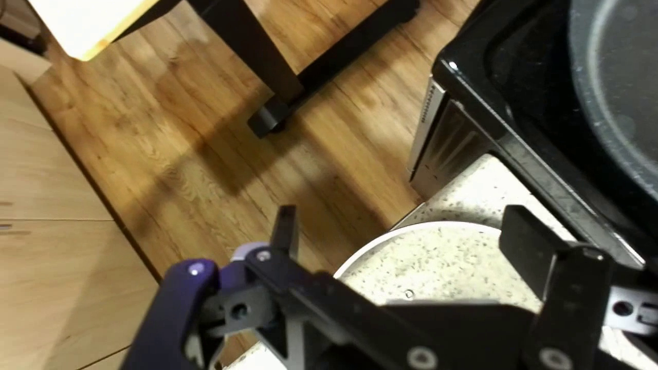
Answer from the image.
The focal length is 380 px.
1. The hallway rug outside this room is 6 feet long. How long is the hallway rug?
The hallway rug is 6 feet long.
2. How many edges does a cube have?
A cube has 12 edges.
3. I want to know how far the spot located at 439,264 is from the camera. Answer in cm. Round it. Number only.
34
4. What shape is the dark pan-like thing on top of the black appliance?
It has a rounded, circular edge.
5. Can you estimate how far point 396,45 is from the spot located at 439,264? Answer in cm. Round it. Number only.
104
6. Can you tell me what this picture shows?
It looks down past a dark gripper at a kitchen-like area with a speckled pale surface, a black appliance, light wood cabinets and a wooden floor with a black stand on it.
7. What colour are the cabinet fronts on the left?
They are a light beige wood colour.
